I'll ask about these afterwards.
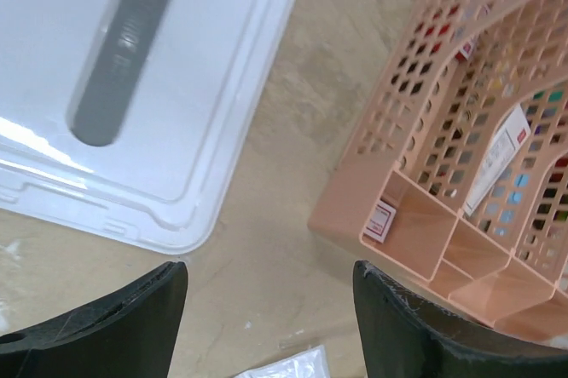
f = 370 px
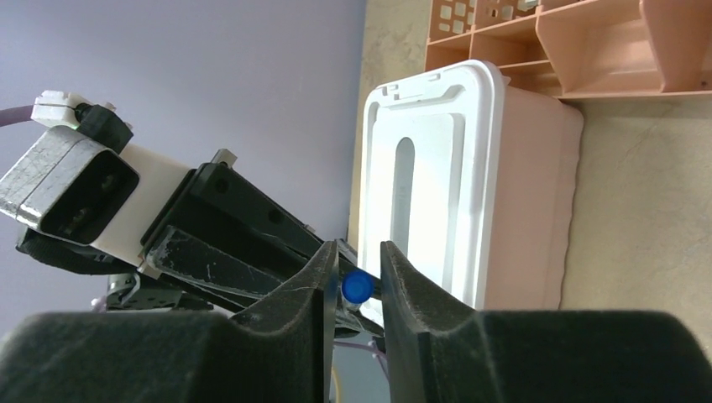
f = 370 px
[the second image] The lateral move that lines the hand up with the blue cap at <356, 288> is 0.1 cm to the left.
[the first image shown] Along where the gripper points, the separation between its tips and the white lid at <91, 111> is 14.7 cm.
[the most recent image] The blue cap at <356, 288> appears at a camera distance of 14.3 cm.
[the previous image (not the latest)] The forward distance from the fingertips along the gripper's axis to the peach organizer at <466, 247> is 13.8 cm.
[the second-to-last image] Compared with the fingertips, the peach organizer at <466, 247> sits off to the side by 18.9 cm to the right.
